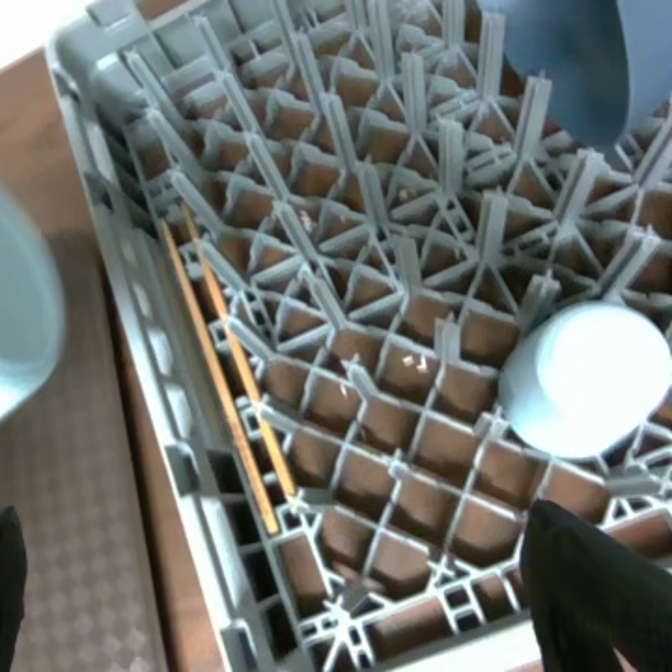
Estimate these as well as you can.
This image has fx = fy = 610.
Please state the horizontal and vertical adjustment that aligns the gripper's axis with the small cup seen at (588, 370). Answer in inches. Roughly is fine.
right 5 in and down 2 in

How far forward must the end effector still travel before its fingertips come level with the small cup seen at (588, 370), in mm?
around 166 mm

